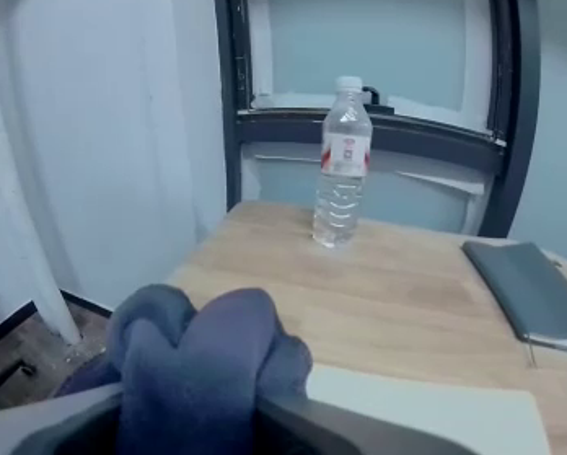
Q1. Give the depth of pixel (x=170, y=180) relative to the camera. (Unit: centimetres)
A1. ~62.4 centimetres.

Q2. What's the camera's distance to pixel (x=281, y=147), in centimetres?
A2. ~88.4 centimetres.

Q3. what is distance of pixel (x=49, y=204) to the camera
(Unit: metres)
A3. ~0.773 metres.

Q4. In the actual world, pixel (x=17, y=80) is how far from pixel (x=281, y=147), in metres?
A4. ~1.093 metres.

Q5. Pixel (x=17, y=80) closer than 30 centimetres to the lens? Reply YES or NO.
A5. NO.

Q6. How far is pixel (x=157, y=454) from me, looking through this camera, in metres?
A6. ~0.057 metres.

